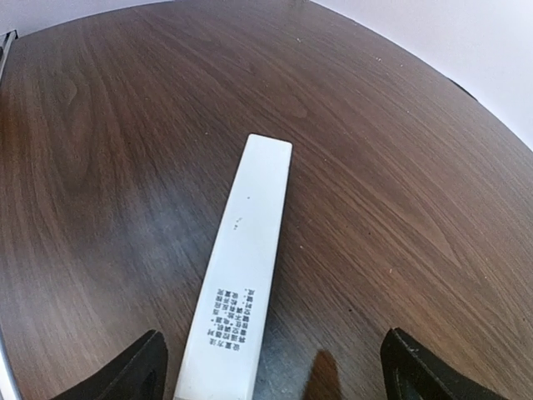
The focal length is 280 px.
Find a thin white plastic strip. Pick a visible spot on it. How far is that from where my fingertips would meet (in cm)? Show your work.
Where the fingertips would meet: pixel (275, 349), depth ~ 9.2 cm
Thin white plastic strip: pixel (221, 358), depth ~ 9.3 cm
Forward = object depth - fingertip depth = 9.3 - 9.2 = 0.1 cm
Right of the fingertips ~ -2.0 cm
Down from the fingertips ~ 0.5 cm
Straight-line distance = sqrt(forward**2 + right**2 + down**2) = sqrt(0.1**2 + (-2.0)**2 + 0.5**2) = 2.1 cm
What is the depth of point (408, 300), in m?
0.150
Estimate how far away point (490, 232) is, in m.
0.203
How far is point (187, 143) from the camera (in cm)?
19.6
